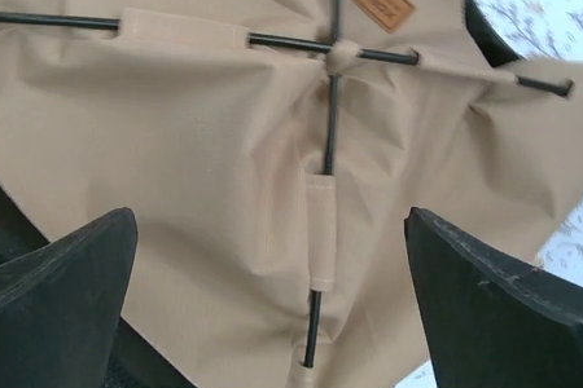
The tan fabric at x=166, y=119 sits 158 mm from the gripper's fingertips.
